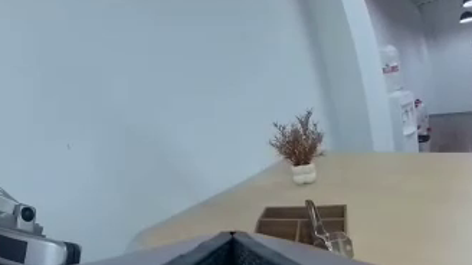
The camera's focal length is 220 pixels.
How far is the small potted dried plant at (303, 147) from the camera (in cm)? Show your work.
Actual size ≈ 16.1 cm
Edge pixels: (282, 157), (323, 138)
Apparent size = √((323 − 282)² + (157 − 138)²) = 45 px
Depth = focal length × actual size / apparent size = 220 × 16.1 / 45 = 78.7 cm
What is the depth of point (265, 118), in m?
1.05
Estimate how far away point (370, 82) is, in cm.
125.1
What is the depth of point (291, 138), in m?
0.77
